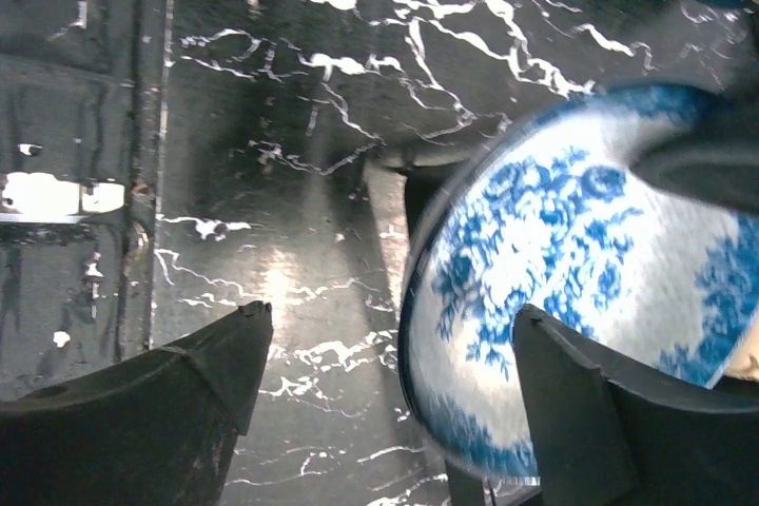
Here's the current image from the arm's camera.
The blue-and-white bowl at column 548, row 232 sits 6.2cm from the gripper's fingertips.
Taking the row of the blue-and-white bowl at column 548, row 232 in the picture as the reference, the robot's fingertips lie below it.
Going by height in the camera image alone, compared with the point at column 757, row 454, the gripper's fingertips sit higher.
